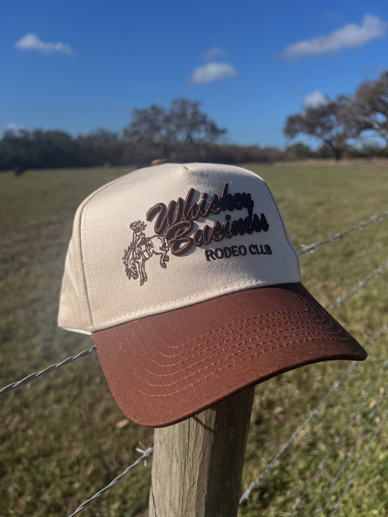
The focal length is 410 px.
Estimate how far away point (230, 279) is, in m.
0.302
